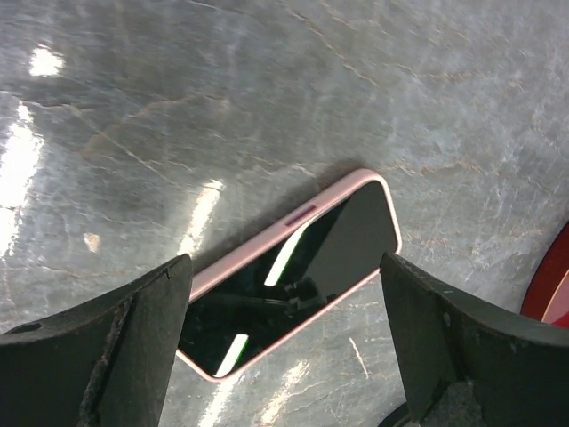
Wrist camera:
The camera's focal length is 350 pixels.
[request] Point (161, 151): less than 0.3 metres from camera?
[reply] yes
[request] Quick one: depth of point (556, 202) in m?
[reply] 0.325
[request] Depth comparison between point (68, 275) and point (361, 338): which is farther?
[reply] point (361, 338)
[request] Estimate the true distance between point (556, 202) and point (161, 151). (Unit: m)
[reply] 0.354
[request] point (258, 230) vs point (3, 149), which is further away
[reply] point (258, 230)
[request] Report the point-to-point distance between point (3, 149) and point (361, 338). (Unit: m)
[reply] 0.258
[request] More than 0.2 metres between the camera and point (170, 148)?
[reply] no
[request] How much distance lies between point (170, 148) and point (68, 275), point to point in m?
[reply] 0.075
